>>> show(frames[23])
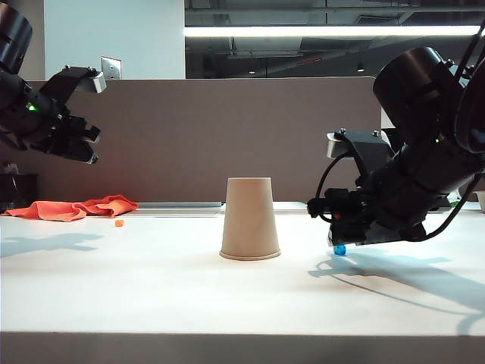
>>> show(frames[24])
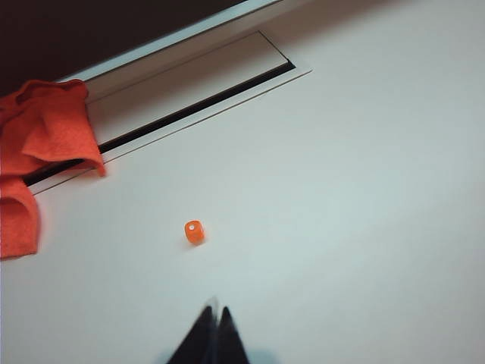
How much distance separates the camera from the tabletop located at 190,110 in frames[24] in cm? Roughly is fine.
35 cm

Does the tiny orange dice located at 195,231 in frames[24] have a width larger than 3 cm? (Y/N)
N

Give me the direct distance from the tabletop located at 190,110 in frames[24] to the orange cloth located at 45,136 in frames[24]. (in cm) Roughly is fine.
14 cm

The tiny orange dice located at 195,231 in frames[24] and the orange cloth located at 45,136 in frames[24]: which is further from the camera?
the orange cloth

